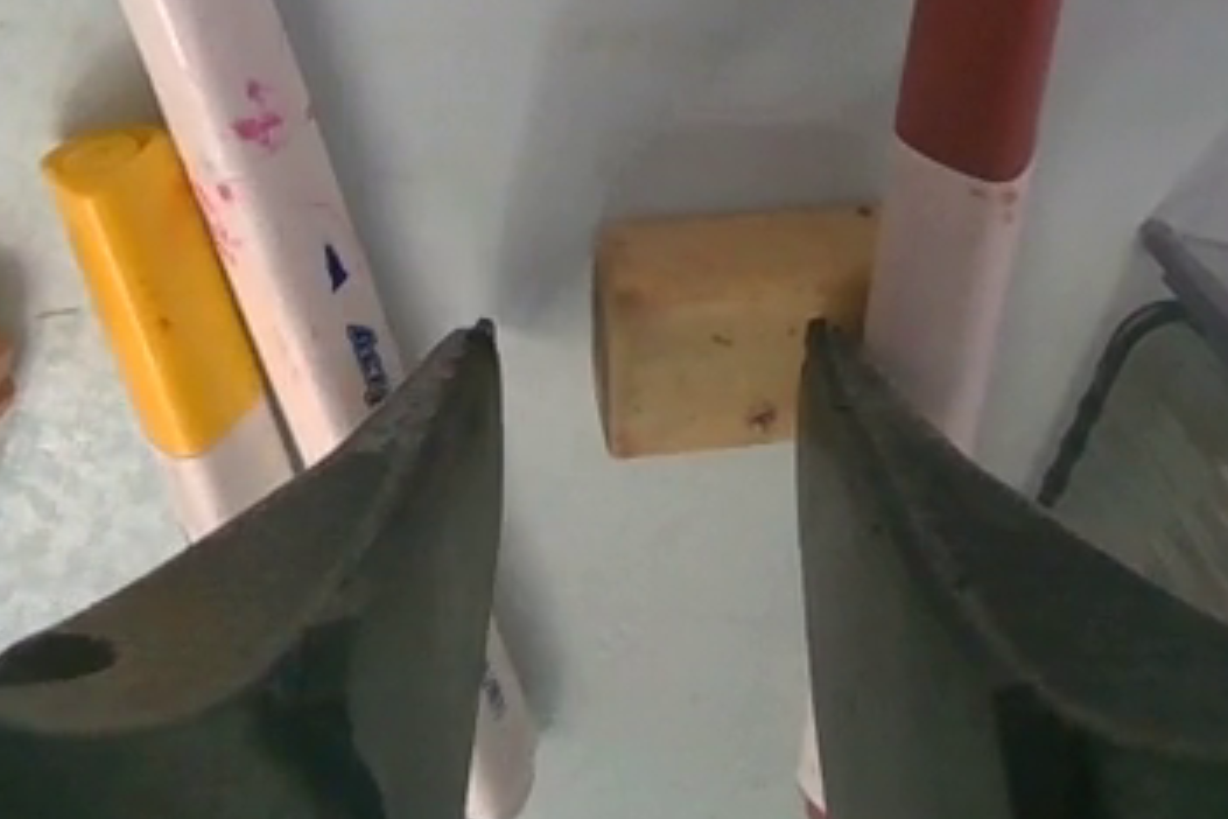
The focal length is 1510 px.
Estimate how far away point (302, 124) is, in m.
0.14
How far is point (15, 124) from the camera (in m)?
0.14
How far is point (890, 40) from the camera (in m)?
0.15
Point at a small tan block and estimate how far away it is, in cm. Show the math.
Location: (708, 281)
Edges: (729, 214), (743, 441)
Size in pixels = √((743 - 729)² + (441 - 214)²) = 227 px
True size ≈ 2.4 cm
Depth = focal length × true size / size in pixels = 1510 × 2.4 / 227 = 16.0 cm
